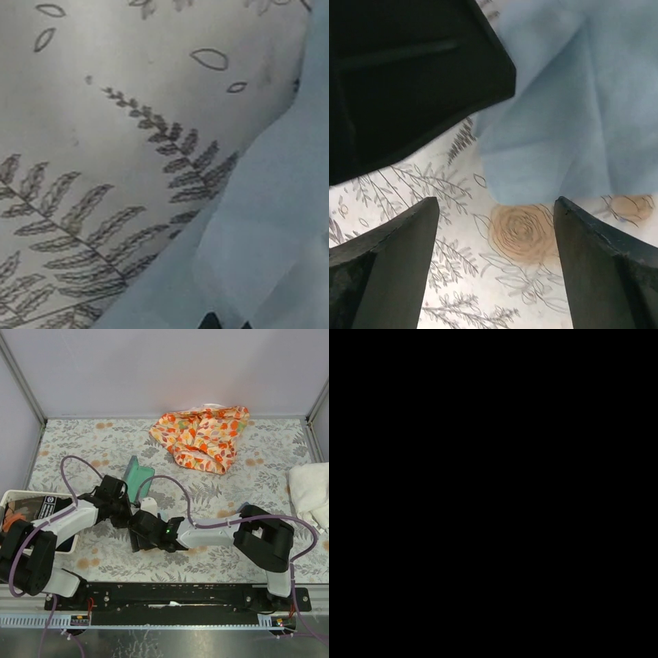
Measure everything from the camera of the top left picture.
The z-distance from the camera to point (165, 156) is 0.149 meters.
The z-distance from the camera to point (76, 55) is 0.133 meters.
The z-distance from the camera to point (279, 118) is 0.155 meters.
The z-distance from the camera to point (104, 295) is 0.159 meters.
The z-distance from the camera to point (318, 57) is 0.151 meters.
